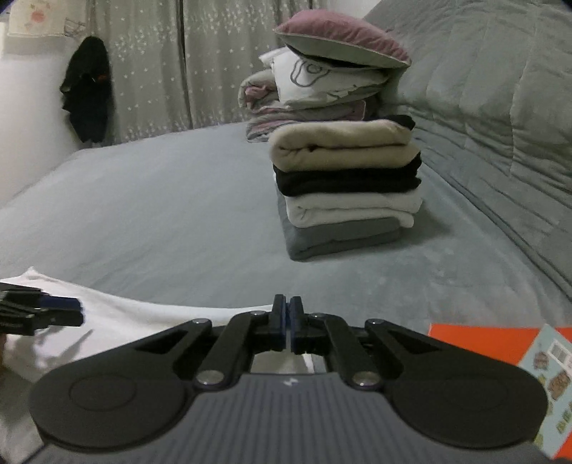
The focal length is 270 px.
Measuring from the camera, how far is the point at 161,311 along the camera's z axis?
0.808 feet

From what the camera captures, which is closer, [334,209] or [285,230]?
[334,209]

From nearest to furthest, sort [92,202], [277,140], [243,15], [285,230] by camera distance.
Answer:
[277,140]
[285,230]
[92,202]
[243,15]

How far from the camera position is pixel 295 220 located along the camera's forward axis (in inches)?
12.25

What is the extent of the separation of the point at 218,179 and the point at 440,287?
0.50 metres

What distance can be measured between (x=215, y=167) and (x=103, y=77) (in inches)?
87.16

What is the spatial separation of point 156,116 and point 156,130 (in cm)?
14.1

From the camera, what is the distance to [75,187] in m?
0.72

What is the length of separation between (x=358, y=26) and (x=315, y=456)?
84.2 cm

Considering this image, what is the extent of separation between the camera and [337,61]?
2.279 ft

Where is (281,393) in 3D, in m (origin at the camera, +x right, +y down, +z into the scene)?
(-0.001, 0.031, 0.046)

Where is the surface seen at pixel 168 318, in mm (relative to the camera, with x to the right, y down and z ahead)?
(-117, 81, 236)

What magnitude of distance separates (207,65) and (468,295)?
2.46 meters

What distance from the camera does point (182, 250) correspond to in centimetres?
35.4

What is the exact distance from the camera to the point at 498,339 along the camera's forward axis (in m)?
0.16

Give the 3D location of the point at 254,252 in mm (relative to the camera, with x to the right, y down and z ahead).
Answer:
(-43, 20, 341)

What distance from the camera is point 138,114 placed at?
2.07 meters

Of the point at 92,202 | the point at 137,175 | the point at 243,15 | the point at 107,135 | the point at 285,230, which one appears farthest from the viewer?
the point at 107,135

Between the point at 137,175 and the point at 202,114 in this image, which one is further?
the point at 202,114

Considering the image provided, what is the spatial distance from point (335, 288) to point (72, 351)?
0.29 m

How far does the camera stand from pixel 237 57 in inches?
74.34

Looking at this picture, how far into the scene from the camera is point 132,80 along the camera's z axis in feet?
6.17

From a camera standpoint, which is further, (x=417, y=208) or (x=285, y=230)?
(x=285, y=230)
